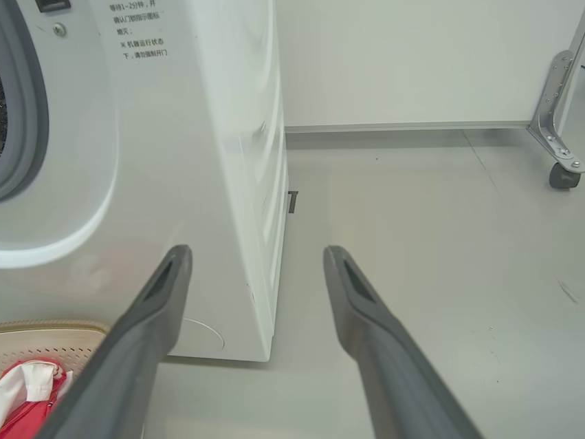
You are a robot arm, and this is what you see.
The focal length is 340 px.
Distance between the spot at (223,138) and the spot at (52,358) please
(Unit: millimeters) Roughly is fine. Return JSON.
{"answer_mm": 385}
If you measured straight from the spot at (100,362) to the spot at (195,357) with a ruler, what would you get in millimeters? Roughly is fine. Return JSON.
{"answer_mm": 475}
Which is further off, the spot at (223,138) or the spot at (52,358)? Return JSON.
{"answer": "spot at (52,358)"}
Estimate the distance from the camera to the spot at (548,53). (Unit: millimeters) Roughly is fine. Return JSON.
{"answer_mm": 760}
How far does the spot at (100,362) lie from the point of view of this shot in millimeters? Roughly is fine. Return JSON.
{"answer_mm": 63}
